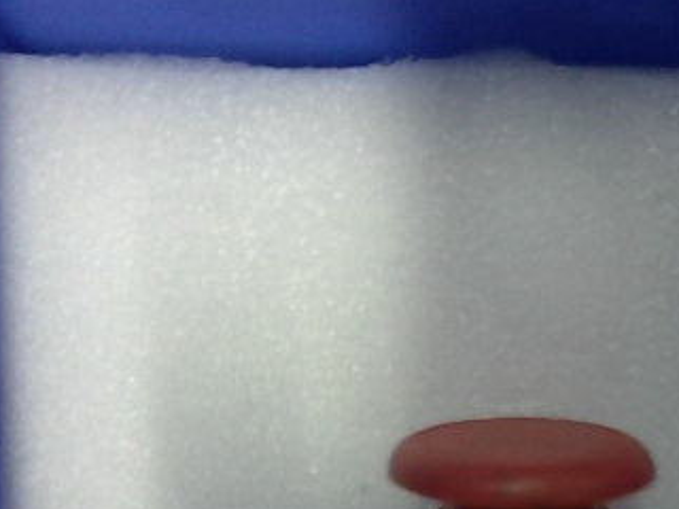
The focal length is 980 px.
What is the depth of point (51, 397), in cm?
17.0
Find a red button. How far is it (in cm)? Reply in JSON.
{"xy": [533, 478], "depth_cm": 14.0}
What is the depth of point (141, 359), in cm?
17.0
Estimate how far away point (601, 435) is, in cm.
15.6
